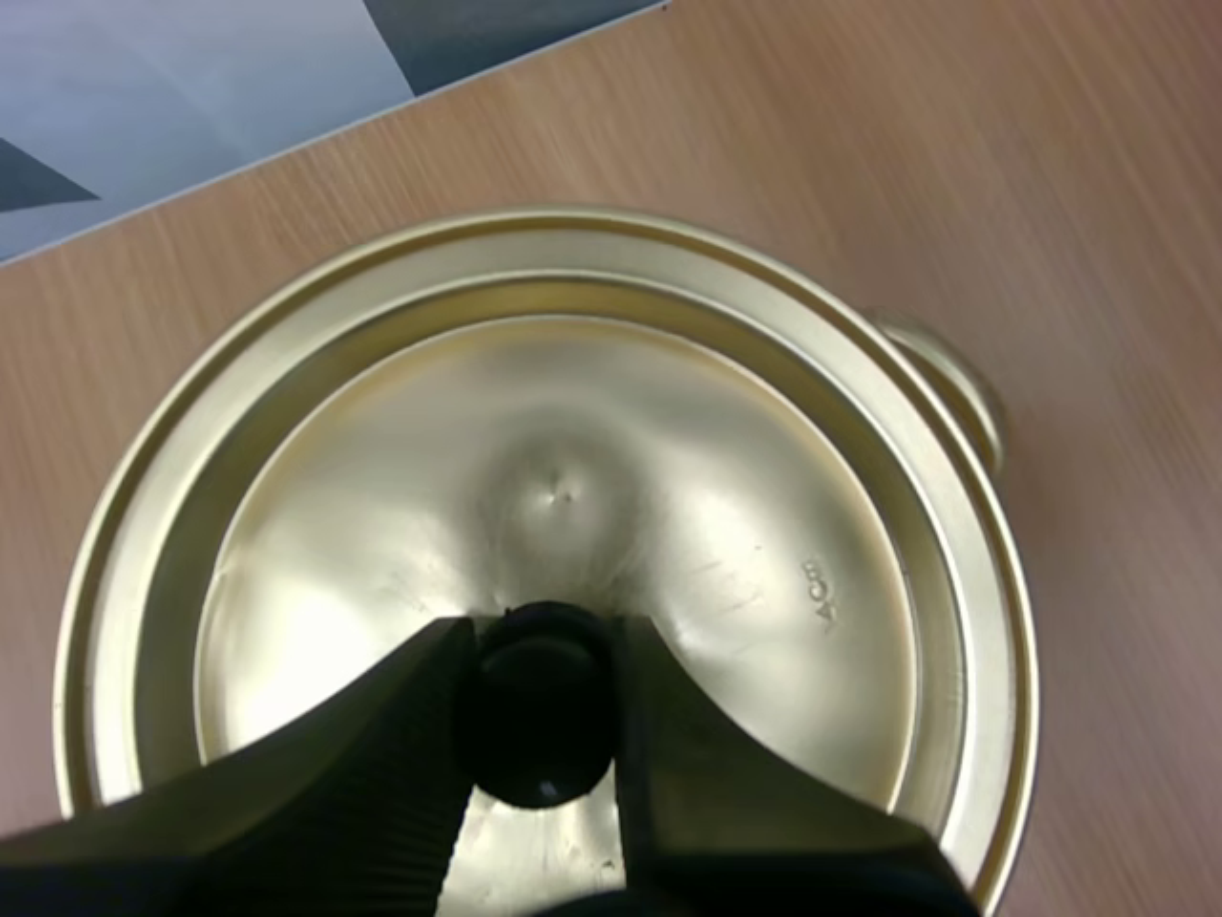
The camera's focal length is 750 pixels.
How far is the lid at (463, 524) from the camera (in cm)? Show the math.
Physical span ≈ 15.9 cm
Edges: (109, 488), (1023, 583)
Span in pixels = √((1023 − 109)² + (583 − 488)²) = 919 px
Depth = focal length × physical span / span in pixels = 750 × 15.9 / 919 = 13.0 cm
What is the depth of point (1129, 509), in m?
0.242
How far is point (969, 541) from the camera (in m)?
0.129
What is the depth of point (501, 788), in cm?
11.5
